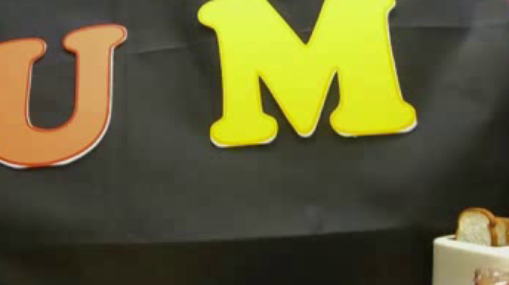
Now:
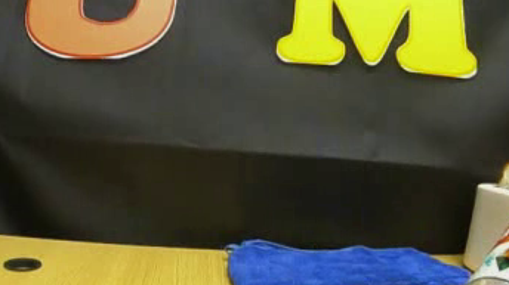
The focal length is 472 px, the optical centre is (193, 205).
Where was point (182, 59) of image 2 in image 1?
[124, 157]
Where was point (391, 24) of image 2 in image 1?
[320, 90]
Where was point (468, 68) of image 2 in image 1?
[407, 121]
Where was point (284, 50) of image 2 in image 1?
[218, 135]
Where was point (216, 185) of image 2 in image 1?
[170, 273]
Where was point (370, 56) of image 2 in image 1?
[304, 128]
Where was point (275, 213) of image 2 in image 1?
out of view
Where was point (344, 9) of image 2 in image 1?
[270, 83]
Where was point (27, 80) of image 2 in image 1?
out of view
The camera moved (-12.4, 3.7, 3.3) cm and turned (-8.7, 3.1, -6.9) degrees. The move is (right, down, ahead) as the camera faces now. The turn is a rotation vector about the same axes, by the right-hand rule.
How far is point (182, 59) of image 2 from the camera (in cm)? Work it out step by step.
In image 1: (124, 157)
Lens distortion: too large to triangulate
Depth by eye ≈ 72.2 cm
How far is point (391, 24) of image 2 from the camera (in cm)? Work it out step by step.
In image 1: (320, 90)
Lens distortion: too large to triangulate
Depth by eye ≈ 67.7 cm
